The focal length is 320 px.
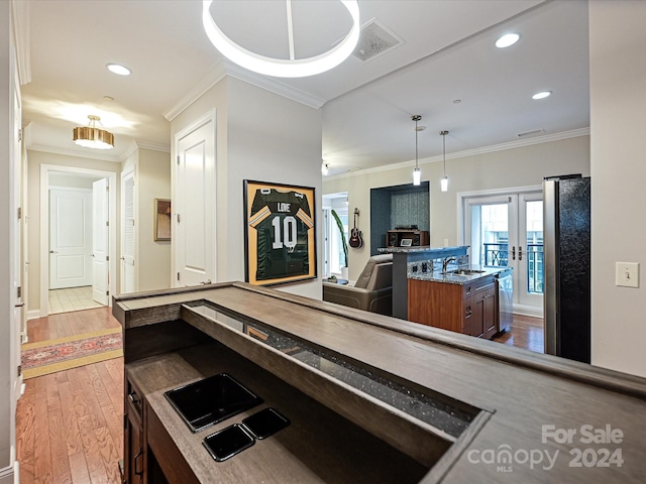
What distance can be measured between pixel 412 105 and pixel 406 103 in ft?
0.32

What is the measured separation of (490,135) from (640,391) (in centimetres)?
483

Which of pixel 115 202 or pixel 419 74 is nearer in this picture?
pixel 419 74

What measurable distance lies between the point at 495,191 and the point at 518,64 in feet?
9.59

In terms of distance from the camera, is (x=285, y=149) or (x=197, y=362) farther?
(x=285, y=149)

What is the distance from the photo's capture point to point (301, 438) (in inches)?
39.4

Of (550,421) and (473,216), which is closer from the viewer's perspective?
(550,421)

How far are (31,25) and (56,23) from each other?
0.17 m

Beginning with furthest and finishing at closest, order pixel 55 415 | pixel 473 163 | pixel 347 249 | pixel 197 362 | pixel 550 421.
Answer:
pixel 347 249
pixel 473 163
pixel 55 415
pixel 197 362
pixel 550 421

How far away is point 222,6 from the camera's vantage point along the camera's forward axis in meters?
1.91

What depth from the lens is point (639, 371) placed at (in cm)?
154

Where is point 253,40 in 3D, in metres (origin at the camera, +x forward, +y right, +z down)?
(2.26, -0.49, -1.44)

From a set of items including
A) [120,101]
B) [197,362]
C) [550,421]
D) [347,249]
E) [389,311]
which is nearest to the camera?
[550,421]

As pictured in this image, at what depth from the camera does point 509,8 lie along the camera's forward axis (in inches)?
77.1

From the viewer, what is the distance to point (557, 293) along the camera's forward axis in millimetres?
2166

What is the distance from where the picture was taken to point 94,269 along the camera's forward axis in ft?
19.8

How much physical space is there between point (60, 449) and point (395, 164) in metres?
6.24

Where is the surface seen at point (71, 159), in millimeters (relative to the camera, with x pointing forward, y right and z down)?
(5227, -4160, -1359)

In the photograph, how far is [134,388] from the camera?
1373 mm

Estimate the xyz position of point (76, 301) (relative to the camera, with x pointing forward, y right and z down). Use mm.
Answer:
(5996, -4677, 1138)

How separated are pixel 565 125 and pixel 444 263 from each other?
2435 millimetres

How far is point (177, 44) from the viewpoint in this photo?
7.59 ft

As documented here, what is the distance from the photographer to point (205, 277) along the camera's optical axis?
284 centimetres
